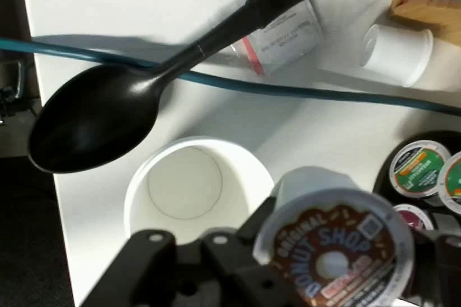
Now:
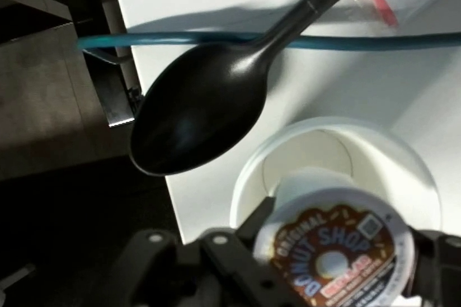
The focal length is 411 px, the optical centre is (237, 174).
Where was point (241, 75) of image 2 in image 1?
[137, 95]
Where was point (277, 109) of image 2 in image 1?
[165, 127]
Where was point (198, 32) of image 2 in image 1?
[100, 52]
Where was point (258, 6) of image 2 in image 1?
[156, 40]
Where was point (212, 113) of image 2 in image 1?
[109, 123]
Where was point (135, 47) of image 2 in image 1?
[38, 55]
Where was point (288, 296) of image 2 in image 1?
on the gripper
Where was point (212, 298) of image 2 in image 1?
on the gripper
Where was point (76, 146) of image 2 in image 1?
out of view
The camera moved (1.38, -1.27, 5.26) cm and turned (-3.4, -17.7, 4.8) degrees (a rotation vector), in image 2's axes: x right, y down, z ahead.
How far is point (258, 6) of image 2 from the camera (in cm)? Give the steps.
Same point in image 1: (156, 40)
Lens distortion: small
Without the rotation = (156, 40) rotated by (3.4, 17.7, -4.8) degrees = (272, 17)
Disparity in x = 272 - 258 = 14 px
Pixels from centre = 272 - 237 = 35 px
Depth = (focal length * move right - pixels from centre * move ahead) / disparity = (411 * 1.38 - 35 * 5.26) / 14 = (567.18 - 184.1) / 14 = 383.08 / 14 = 27.4 cm
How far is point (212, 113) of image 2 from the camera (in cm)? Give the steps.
Same point in image 1: (109, 123)
Lens distortion: small
Without the rotation = (109, 123) rotated by (3.4, 17.7, -4.8) degrees = (235, 106)
Disparity in x = 235 - 212 = 23 px
Pixels from centre = 235 - 237 = -2 px
Depth = (focal length * move right - pixels from centre * move ahead) / disparity = (411 * 1.38 - (-2) * 5.26) / 23 = (567.18 - (-10.52)) / 23 = 577.7 / 23 = 25.1 cm
